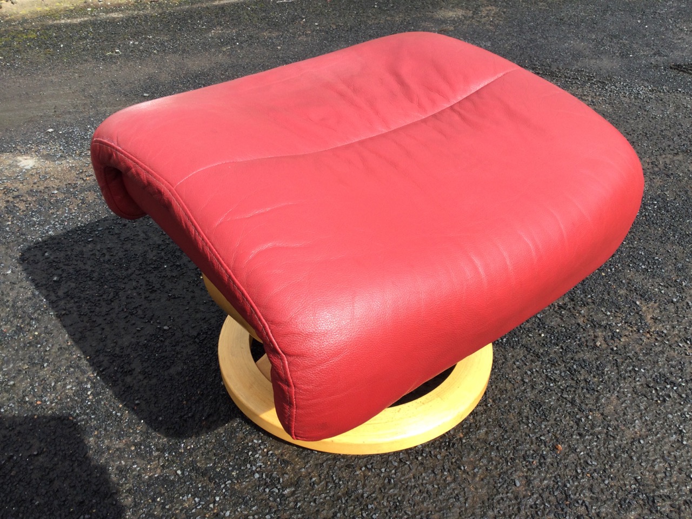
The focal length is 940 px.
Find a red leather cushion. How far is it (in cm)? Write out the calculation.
Position in the image: (378, 211)
Endpoints: (117, 211), (636, 207)
Apparent size = sqrt((636 - 117)^2 + (211 - 207)^2) = 519 px
True size: about 57.9 cm
Depth = focal length * true size / apparent size = 940 * 57.9 / 519 = 104.9 cm
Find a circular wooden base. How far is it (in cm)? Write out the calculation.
Position in the image: (372, 430)
Endpoints: (225, 383), (467, 414)
Apparent size = sqrt((467 - 225)^2 + (414 - 383)^2) = 244 px
True size: about 30.9 cm
Depth = focal length * true size / apparent size = 940 * 30.9 / 244 = 119.0 cm
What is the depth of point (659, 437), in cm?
119.3
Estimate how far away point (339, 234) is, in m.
0.98
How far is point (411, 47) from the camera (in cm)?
130.6
